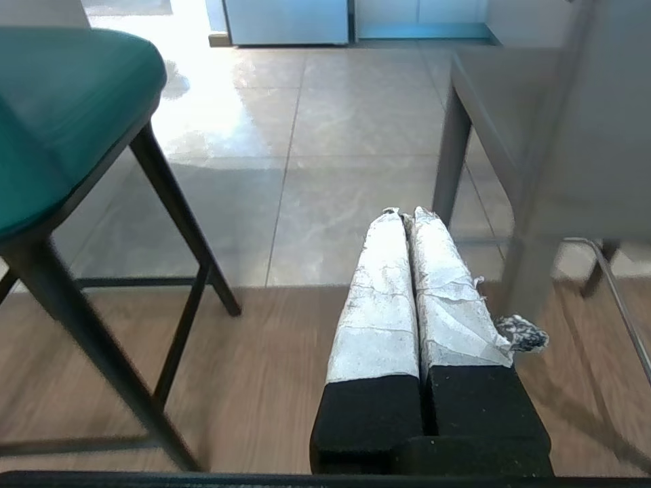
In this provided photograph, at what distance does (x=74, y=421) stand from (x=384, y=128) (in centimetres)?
131.4

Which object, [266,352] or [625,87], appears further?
[266,352]

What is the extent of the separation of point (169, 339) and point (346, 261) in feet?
1.485

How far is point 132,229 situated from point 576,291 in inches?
46.90

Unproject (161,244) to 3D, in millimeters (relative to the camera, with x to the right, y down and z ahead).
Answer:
(-437, 1, 1227)

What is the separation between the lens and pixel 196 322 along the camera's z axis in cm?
102.1

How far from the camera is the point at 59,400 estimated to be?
0.903m

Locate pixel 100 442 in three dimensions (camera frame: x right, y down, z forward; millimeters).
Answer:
(-336, 299, 684)

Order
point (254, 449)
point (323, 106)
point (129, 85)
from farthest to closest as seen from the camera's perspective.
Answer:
point (323, 106) > point (254, 449) > point (129, 85)

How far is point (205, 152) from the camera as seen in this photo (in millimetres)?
1577

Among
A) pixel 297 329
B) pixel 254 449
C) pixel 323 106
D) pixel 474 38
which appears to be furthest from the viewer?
pixel 474 38

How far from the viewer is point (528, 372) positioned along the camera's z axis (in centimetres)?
86.4

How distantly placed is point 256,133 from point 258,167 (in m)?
0.229

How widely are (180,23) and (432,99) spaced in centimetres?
173.1

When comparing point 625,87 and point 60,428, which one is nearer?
point 625,87

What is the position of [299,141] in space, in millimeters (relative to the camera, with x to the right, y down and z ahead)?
(-89, -370, 1608)

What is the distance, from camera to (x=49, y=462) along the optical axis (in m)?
0.822

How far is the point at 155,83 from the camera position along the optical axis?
0.611m

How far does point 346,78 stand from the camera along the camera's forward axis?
202.3cm

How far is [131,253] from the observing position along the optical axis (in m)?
1.207

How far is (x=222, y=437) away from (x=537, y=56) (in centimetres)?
82.4

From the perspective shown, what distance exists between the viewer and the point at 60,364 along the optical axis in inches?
37.90

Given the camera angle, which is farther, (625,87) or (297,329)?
(297,329)
